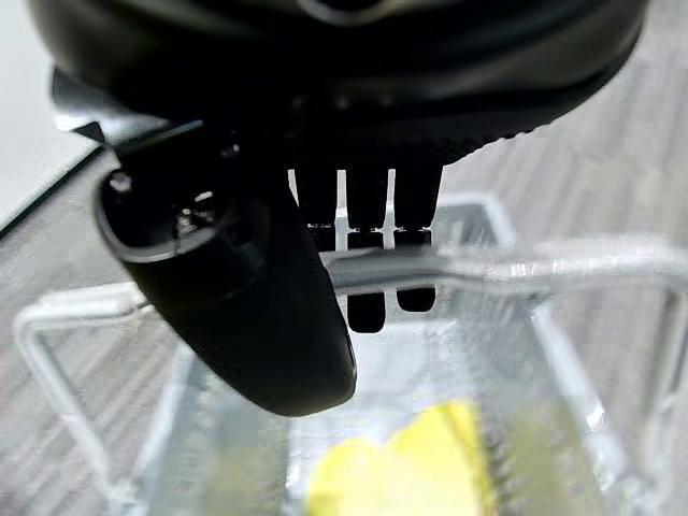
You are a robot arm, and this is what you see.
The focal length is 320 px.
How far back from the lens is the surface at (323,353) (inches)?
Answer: 2.5 in
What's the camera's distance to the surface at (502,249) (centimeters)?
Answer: 13.4 cm
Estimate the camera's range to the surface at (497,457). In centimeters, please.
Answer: 25.7 cm
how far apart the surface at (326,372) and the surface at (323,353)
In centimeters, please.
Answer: 0.6 cm
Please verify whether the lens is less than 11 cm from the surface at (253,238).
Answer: yes
